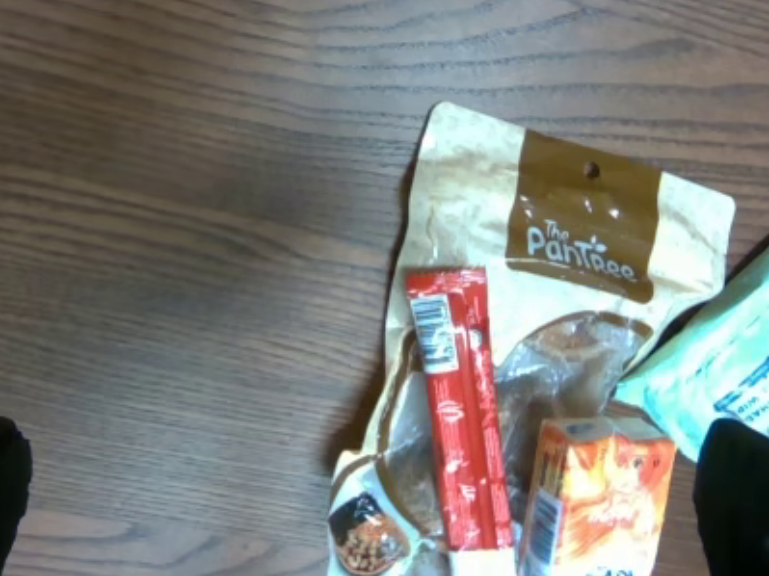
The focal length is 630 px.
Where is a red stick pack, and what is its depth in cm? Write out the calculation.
Position in the image: (457, 388)
Endpoints: (432, 412), (496, 406)
Size in the image = sqrt((496 - 432)^2 + (412 - 406)^2) = 64 px
Physical size: about 2.7 cm
Depth = focal length * physical size / size in the image = 630 * 2.7 / 64 = 26.6 cm
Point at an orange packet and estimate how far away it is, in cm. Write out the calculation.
Position in the image: (602, 492)
Endpoints: (530, 485), (665, 506)
Size in the image = sqrt((665 - 530)^2 + (506 - 485)^2) = 137 px
Physical size: about 5.4 cm
Depth = focal length * physical size / size in the image = 630 * 5.4 / 137 = 24.8 cm
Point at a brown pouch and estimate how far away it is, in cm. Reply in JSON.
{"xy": [583, 232], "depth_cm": 27.0}
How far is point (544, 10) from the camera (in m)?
0.27
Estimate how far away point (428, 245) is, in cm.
26.7
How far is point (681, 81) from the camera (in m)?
0.28
